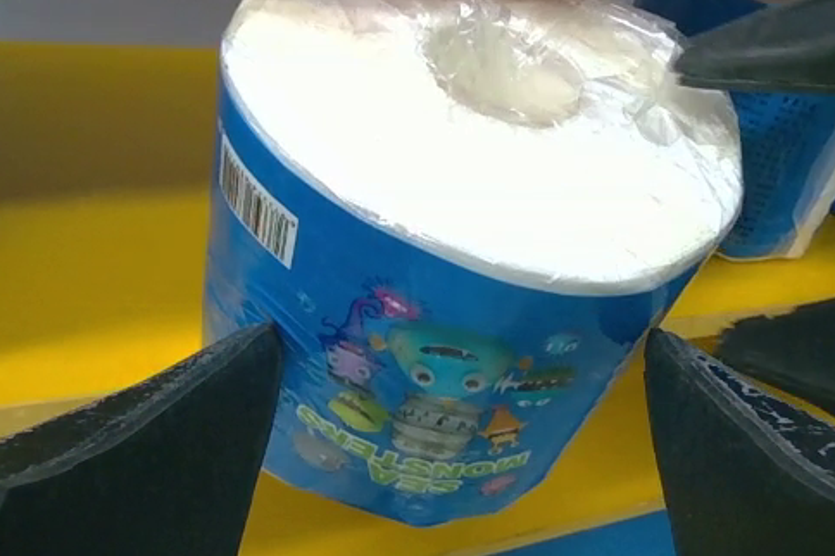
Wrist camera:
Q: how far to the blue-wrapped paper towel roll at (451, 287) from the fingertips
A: Approximately 3.5 centimeters.
